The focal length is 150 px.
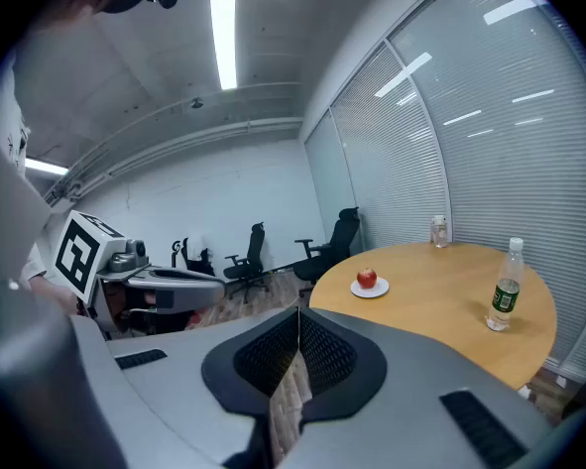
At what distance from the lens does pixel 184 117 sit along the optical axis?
1918 millimetres

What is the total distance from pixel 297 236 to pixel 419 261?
7.121ft

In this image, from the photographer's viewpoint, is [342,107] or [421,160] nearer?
[421,160]

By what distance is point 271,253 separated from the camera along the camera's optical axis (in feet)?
8.702

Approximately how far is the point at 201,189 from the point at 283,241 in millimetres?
1716

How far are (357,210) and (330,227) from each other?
31.25 inches

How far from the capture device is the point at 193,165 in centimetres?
231.0

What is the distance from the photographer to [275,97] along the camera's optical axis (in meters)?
2.087

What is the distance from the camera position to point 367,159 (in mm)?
1292

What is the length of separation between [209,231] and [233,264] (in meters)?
0.703

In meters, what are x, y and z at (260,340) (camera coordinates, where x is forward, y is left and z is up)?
(0.066, 0.017, -0.054)

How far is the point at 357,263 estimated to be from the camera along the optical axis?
0.784 m

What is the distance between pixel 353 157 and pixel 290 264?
2.005m

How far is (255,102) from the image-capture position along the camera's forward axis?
2.156 metres

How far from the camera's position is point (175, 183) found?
2.273 metres

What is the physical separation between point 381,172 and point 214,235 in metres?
2.572

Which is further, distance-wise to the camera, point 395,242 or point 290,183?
point 290,183

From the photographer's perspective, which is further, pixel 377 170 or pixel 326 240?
pixel 326 240

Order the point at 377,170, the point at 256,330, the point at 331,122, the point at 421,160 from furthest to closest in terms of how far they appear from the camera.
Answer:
the point at 331,122, the point at 377,170, the point at 421,160, the point at 256,330

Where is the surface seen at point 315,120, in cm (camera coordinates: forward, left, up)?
(186.3, -32.0, 167.0)

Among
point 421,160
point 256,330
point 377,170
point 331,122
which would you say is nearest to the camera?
point 256,330

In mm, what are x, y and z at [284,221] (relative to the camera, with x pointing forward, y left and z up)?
(2623, 158, 226)

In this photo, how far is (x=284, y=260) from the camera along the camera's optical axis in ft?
8.866
